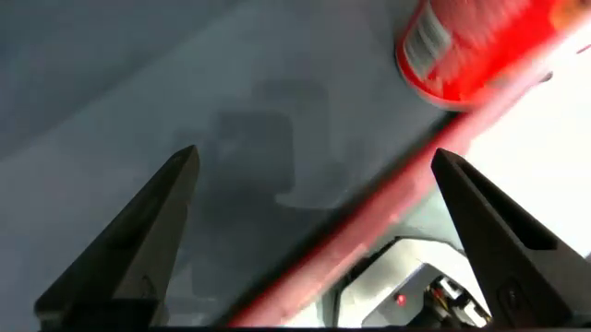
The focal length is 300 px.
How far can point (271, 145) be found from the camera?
169 mm

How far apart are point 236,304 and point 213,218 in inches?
1.74

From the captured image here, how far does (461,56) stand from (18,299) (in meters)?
0.244

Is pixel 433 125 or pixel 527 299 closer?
pixel 527 299

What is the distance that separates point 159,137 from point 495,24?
17.1 centimetres

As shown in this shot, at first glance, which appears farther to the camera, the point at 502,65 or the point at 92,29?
the point at 92,29

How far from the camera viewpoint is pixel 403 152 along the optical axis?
0.168 metres

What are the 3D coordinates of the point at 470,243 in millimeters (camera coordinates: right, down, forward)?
(59, 24, 101)

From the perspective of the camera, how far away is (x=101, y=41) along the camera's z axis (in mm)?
188

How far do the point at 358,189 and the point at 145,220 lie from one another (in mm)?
107

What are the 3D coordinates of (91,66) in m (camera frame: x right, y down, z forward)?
(-0.124, -0.064, 0.183)

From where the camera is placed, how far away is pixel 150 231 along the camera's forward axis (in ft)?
0.275

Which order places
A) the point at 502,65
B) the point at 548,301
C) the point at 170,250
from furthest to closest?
the point at 502,65 → the point at 170,250 → the point at 548,301

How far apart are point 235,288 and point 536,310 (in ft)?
0.385

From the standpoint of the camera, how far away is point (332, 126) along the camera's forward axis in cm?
17.2

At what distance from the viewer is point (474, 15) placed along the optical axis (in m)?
0.124

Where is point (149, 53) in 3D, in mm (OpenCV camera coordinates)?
(-91, -74, 186)

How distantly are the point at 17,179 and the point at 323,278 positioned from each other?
0.177 meters

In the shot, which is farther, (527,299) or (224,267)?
(224,267)

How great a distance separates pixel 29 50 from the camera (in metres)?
0.186

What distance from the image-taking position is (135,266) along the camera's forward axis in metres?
0.075

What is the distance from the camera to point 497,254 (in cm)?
8.8

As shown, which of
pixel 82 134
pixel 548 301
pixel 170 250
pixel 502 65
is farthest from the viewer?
pixel 82 134
